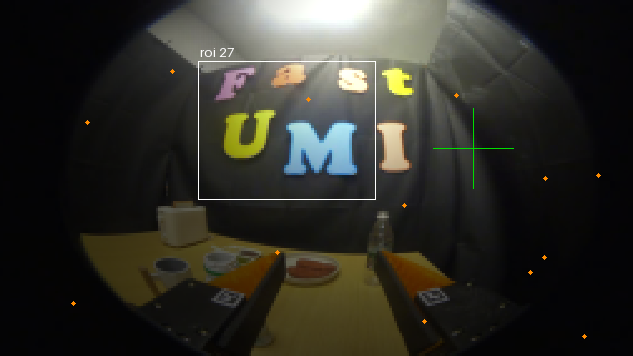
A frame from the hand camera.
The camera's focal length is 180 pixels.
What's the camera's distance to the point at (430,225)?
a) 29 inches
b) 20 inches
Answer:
a
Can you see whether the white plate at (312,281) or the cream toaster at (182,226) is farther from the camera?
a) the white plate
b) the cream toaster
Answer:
b
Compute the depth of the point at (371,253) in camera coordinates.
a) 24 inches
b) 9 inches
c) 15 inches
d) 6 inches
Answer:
c
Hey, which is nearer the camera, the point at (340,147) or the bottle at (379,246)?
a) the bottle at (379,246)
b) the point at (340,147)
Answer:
a
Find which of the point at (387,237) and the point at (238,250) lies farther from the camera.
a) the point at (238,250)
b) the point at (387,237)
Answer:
a
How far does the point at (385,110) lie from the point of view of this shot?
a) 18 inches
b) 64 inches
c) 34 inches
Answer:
c
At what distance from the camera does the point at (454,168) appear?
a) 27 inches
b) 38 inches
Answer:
a
